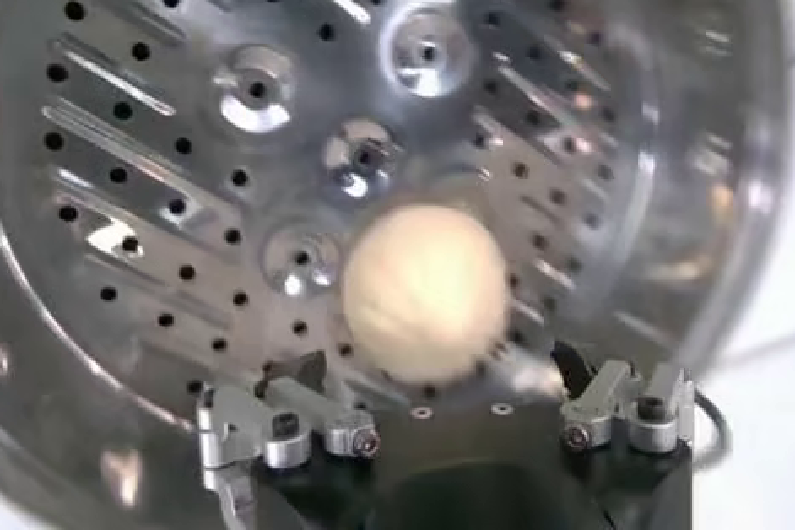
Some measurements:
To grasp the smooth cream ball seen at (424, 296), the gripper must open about 6.9cm.
